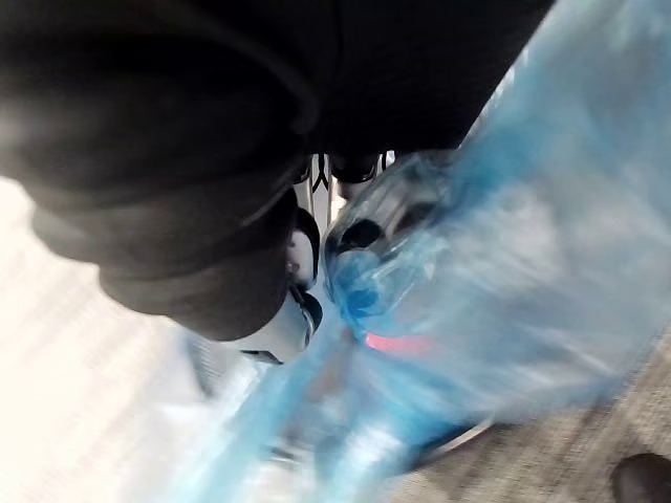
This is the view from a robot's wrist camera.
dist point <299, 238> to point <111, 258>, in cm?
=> around 5.1 cm
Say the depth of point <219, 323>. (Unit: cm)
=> around 7.1 cm
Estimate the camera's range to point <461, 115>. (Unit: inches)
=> around 2.6 in
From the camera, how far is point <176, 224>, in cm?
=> around 4.9 cm
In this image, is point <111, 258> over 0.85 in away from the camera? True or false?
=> true
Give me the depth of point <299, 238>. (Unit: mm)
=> around 95 mm
